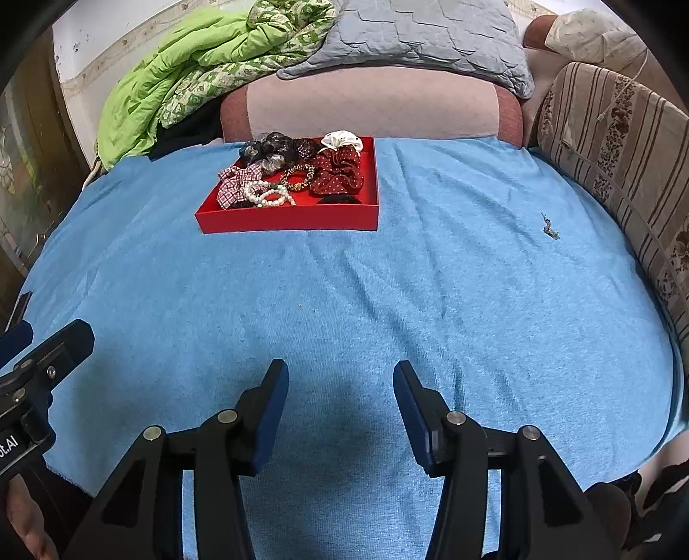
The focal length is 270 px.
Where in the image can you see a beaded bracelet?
[298,175]

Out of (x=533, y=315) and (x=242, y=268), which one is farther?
(x=242, y=268)

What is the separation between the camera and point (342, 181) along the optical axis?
1.114 ft

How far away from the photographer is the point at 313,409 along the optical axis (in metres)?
0.182

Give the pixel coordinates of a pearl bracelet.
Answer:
[269,196]

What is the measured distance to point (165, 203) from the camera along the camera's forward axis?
1.284 feet

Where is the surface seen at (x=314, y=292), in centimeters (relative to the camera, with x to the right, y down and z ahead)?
(-2.4, -0.4, 25.1)

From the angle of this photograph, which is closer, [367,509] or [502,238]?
[367,509]

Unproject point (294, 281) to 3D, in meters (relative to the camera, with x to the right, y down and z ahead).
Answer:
(-0.045, -0.016, 0.262)

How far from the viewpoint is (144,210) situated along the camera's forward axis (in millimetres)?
384

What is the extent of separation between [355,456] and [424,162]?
457 mm

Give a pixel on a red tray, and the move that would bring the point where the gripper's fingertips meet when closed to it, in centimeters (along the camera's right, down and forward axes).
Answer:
[289, 218], offset (-6.1, -13.0, 17.0)

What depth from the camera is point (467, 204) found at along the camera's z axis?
0.332 metres

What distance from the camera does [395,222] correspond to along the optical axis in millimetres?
314

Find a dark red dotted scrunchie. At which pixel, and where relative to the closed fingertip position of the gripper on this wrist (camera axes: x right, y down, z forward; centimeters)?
[338, 173], offset (-0.3, -21.5, 22.5)

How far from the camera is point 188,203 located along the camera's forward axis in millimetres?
379

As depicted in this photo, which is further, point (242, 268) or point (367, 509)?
point (242, 268)

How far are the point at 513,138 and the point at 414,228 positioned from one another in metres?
0.541

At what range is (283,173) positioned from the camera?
38.0 cm

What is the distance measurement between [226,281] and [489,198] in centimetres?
38.0

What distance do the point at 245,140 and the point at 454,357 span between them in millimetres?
657
